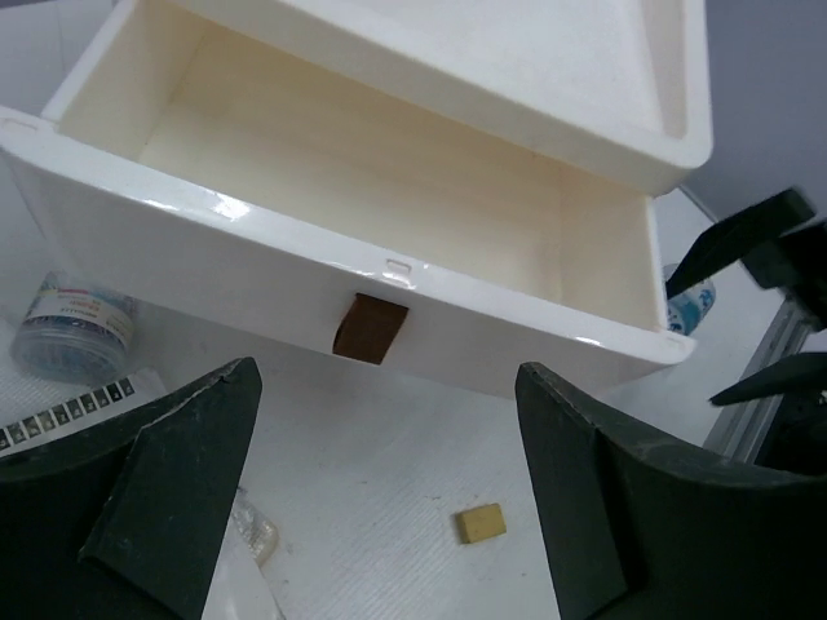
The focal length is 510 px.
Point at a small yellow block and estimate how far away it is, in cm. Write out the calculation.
Position in the image: (481, 523)
Edges: (476, 507), (485, 538)
Size in pixels = √((485 − 476)² + (538 − 507)²) = 32 px
Real size ≈ 2.2 cm
Depth = focal length × real size / size in pixels = 510 × 2.2 / 32 = 35.1 cm
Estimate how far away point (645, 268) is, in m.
0.227
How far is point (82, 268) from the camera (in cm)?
20.5
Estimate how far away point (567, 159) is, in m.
0.240
